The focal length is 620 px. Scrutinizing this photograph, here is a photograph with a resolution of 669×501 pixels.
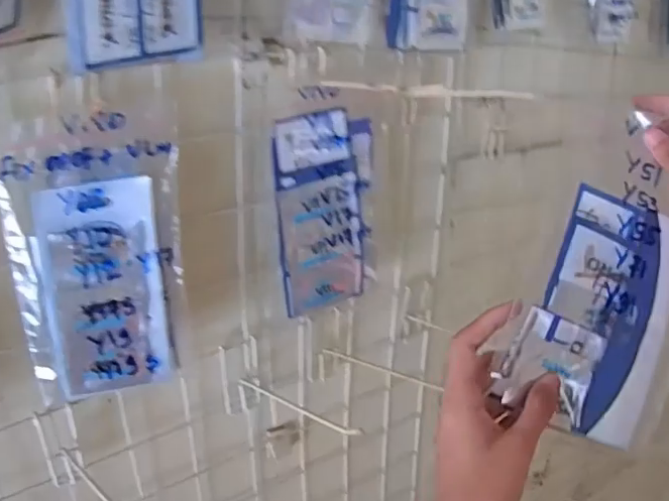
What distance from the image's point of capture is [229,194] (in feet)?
1.544

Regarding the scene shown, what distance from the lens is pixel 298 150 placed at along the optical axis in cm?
47.4

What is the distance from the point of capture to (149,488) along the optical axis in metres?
0.502

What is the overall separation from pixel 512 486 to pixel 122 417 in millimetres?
308

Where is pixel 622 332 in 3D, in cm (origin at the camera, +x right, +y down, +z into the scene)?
(16.8, 4.5, 33.3)

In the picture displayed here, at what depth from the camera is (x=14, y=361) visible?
383 mm

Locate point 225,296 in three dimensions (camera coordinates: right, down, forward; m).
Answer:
(-0.088, 0.037, 0.499)

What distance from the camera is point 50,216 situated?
0.371 meters

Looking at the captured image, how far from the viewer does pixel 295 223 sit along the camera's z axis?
0.493 m

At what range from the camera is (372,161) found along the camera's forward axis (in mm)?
516

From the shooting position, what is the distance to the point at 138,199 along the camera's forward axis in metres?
0.390

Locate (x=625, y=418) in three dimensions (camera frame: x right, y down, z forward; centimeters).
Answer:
(17.4, 9.8, 33.3)

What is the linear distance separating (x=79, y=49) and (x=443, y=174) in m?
0.376

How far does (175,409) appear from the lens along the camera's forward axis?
490 mm

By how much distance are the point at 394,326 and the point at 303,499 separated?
0.696 feet
